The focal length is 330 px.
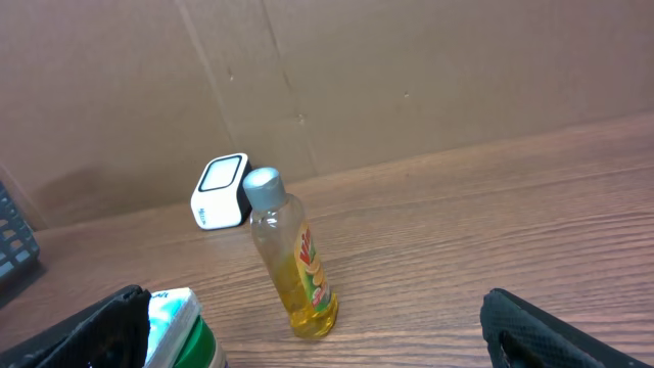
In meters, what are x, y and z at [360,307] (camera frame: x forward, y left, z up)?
(0.331, -0.036, -0.125)

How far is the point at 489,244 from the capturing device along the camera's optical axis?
1.177ft

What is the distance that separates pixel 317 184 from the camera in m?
0.62

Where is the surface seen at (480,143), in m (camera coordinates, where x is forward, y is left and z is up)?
(0.585, -0.277, 0.069)

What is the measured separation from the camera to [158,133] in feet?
2.22

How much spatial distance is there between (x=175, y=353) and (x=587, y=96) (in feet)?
2.15

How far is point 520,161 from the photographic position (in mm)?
496

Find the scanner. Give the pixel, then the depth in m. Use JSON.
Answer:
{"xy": [221, 191], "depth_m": 0.551}

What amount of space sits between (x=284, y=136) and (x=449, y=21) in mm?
338

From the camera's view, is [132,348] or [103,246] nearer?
[132,348]

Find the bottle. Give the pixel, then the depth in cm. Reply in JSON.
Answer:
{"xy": [293, 255], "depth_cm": 28.0}

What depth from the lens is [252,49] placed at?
572mm

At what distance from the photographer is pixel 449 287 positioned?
323 mm

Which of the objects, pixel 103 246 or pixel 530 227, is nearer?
pixel 530 227

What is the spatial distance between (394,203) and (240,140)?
336 mm

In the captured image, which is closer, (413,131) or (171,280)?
(171,280)

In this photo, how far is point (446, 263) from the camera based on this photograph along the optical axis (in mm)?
352

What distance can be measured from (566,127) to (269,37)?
1.713 ft

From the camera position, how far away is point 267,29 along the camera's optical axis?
0.55 m
